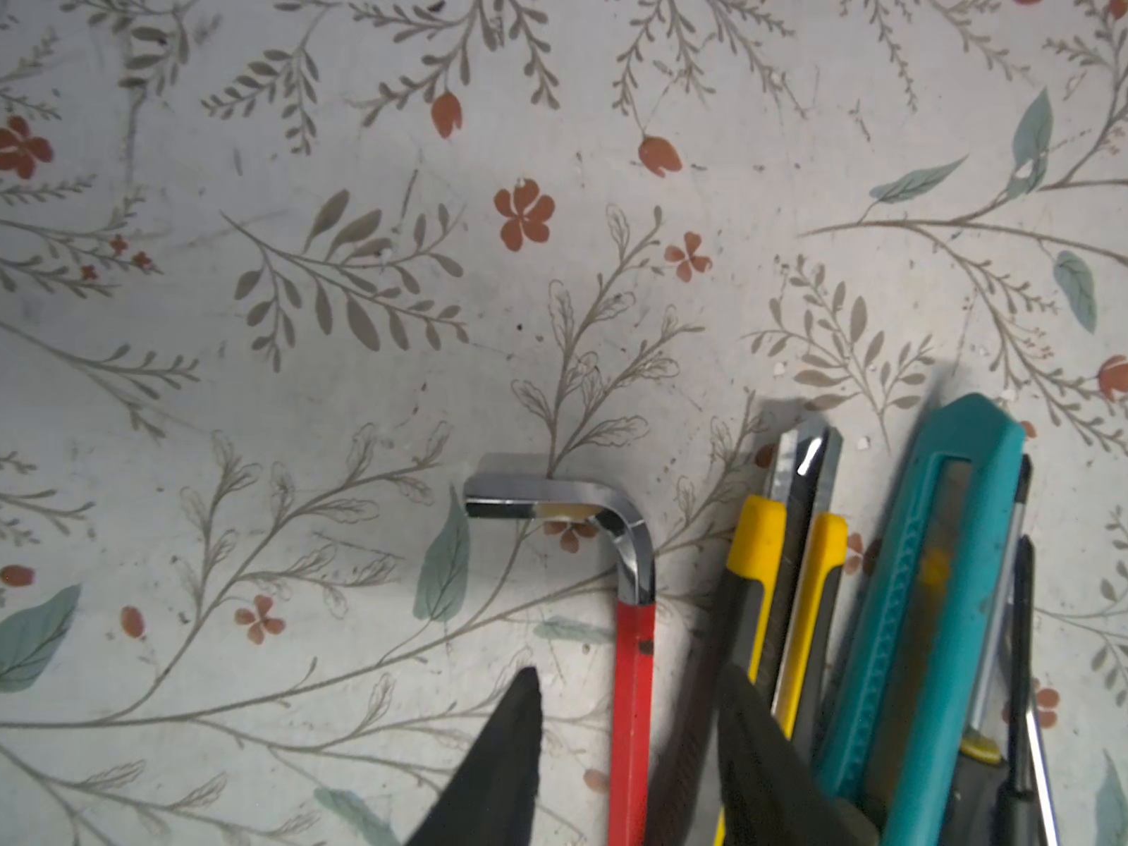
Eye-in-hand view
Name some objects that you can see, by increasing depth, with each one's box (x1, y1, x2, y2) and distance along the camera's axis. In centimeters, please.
- yellow black utility knife: [646, 419, 847, 846], 12.3 cm
- blue plastic object: [816, 394, 1024, 846], 12.3 cm
- black screwdriver: [994, 536, 1039, 846], 12.9 cm

